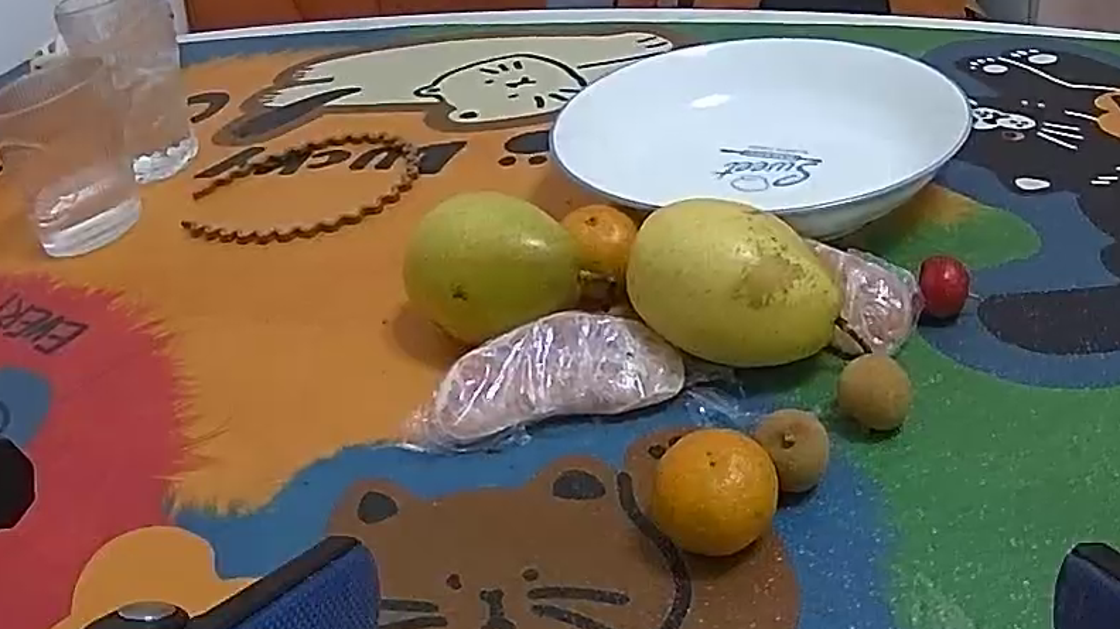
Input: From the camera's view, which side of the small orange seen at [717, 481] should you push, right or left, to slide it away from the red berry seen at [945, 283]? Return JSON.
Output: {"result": "right"}
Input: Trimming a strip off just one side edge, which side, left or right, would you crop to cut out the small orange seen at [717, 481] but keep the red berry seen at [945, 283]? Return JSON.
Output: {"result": "left"}
